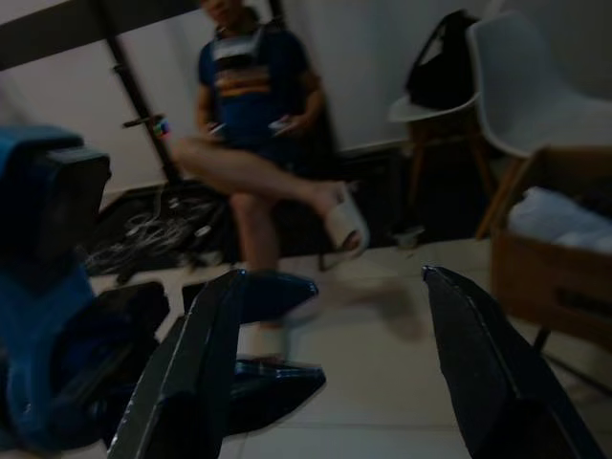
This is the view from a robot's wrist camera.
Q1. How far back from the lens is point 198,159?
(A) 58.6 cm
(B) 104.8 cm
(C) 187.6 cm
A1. (B)

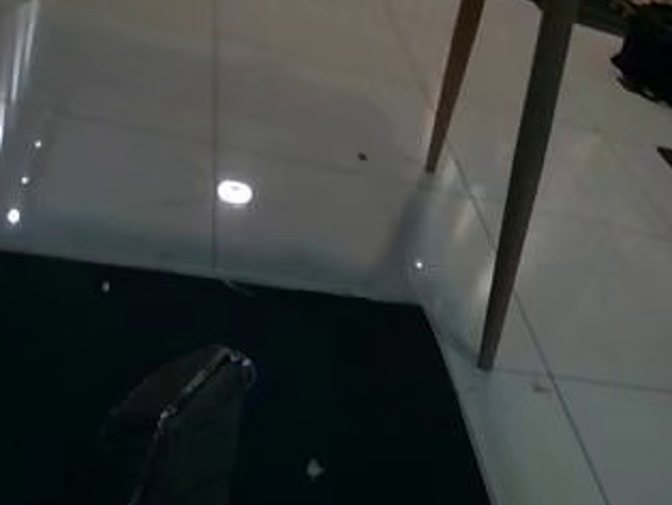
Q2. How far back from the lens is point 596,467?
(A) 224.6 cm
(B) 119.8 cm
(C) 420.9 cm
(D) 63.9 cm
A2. (B)

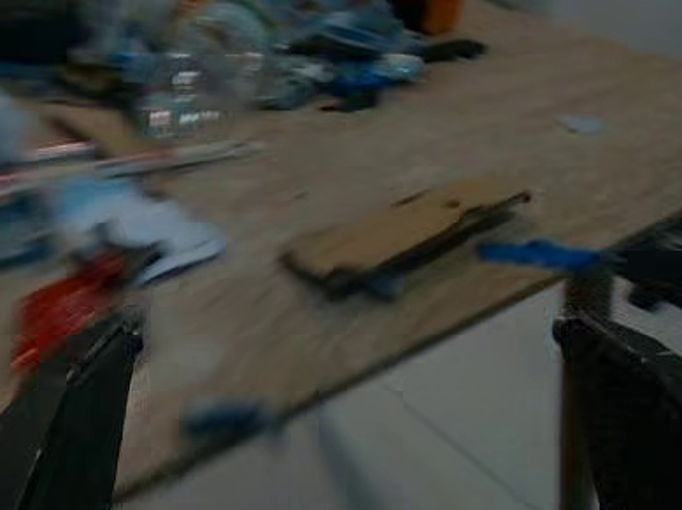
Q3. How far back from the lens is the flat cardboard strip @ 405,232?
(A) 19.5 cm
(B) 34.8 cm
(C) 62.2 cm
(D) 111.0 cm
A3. (B)

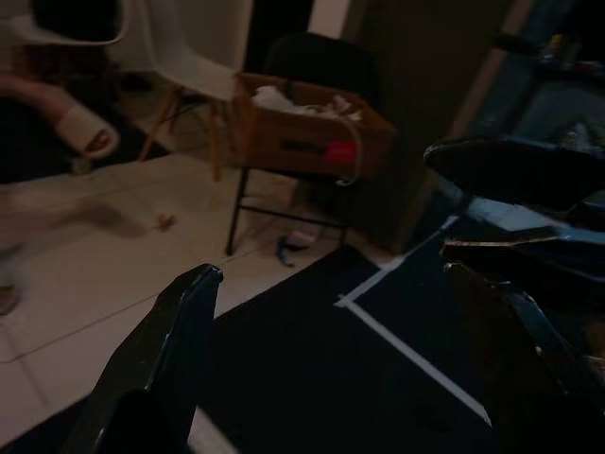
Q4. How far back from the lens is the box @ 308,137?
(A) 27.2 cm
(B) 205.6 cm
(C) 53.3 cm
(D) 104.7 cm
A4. (D)

